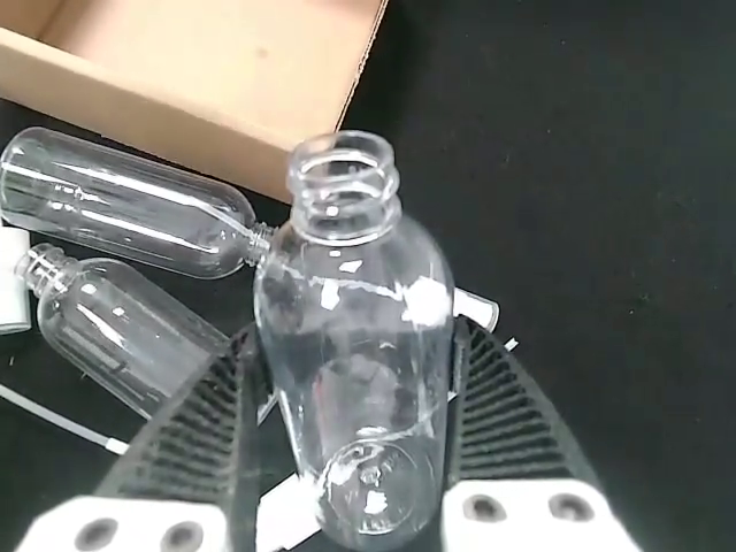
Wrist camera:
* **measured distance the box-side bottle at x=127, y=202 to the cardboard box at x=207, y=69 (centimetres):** 10.0
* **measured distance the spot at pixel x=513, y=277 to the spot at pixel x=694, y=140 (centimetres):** 15.6
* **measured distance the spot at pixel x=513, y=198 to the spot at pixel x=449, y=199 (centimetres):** 3.7
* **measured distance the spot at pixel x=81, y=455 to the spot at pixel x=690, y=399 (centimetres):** 28.4
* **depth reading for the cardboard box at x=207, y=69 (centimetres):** 27.7
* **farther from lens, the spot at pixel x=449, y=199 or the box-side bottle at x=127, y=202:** spot at pixel x=449, y=199
